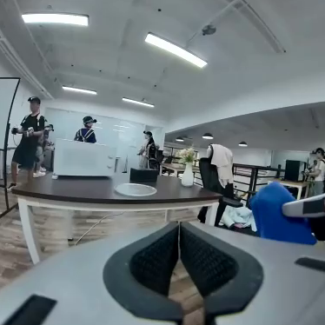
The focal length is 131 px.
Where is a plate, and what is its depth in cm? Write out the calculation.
Position in the image: (134, 189)
Edges: (114, 189), (155, 189)
Size in pixels = 155 − 114 = 41 px
Physical size ≈ 25.0 cm
Depth = focal length × physical size / size in pixels = 131 × 25.0 / 41 = 79.9 cm
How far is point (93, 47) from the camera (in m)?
2.69
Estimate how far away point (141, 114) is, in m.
5.71
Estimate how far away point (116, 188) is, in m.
0.71
